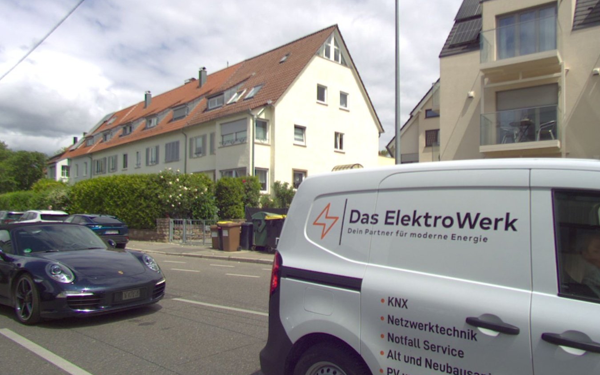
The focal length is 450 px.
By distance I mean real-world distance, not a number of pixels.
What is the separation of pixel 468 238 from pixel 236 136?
85.2ft

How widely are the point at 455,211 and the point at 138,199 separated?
2187 centimetres

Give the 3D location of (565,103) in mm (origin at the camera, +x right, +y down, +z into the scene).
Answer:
(8493, -2590, 14047)

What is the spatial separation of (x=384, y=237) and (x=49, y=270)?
15.8ft

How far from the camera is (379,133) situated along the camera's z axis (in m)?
34.8

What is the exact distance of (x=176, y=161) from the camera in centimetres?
3545

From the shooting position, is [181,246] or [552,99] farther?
[181,246]

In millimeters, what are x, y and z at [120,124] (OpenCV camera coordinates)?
(-18762, -6351, 47442)

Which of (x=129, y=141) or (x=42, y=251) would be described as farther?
(x=129, y=141)

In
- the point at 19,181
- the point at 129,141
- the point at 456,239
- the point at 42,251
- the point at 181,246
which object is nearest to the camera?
the point at 456,239

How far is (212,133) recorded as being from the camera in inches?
1258

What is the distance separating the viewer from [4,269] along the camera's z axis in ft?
20.5

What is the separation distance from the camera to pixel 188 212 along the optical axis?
2225 cm

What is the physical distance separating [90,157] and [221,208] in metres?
31.0

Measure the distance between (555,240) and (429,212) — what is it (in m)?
0.65

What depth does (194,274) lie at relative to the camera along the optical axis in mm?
11316

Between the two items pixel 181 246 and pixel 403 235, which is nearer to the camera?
pixel 403 235

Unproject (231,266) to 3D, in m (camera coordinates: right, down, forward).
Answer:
(-2.05, 2.31, 13.43)

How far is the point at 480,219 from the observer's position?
2259 millimetres

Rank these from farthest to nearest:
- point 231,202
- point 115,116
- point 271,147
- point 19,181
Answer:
1. point 115,116
2. point 19,181
3. point 271,147
4. point 231,202

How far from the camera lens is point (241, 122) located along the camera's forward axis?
27.2 m

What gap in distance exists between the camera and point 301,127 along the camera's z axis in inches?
1129

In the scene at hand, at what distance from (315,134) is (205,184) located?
9470 millimetres
